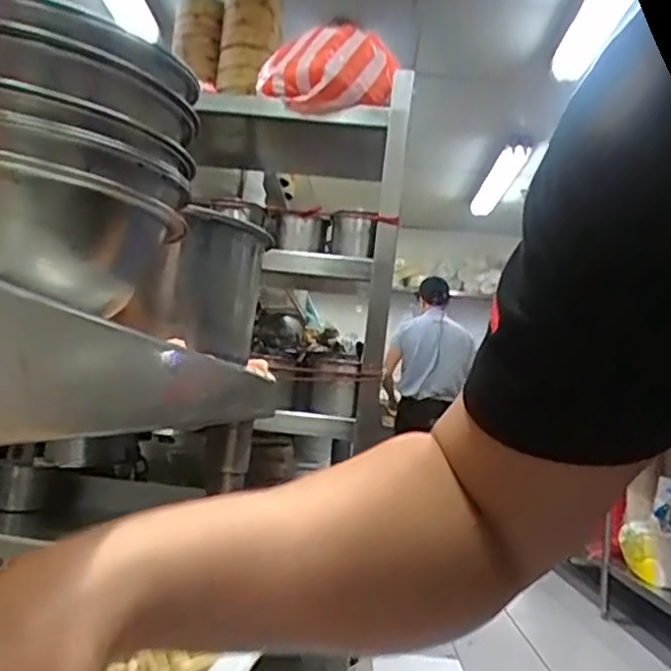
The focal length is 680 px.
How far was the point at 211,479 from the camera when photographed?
27.65 inches

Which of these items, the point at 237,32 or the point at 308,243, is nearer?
the point at 308,243

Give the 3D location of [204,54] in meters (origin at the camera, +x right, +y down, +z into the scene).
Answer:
(-0.377, -0.806, 1.962)

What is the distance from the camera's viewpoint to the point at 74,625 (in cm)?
20.9

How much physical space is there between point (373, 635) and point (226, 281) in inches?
12.74

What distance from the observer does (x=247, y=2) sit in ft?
6.120

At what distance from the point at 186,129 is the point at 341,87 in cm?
98.4

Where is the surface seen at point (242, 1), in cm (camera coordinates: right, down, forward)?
(-25.3, -91.0, 186.2)

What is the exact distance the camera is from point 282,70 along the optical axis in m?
1.332

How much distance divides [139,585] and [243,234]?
0.372m

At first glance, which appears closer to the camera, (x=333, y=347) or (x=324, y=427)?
(x=324, y=427)

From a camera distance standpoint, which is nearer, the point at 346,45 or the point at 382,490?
the point at 382,490

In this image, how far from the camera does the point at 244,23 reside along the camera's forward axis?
1811 millimetres

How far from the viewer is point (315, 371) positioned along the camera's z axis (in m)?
1.289

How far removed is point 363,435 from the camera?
126.0 centimetres

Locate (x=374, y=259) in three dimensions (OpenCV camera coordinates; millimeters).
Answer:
(73, -143, 1284)

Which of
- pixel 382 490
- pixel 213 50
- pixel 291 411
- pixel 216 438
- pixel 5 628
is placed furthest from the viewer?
pixel 213 50

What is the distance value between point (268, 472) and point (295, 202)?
1060 millimetres

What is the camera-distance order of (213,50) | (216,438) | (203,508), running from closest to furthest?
1. (203,508)
2. (216,438)
3. (213,50)

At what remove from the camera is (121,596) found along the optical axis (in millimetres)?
224

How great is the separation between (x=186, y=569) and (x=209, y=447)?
44.7 cm

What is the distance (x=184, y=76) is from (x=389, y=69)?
104.6cm

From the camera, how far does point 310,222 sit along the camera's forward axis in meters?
1.367
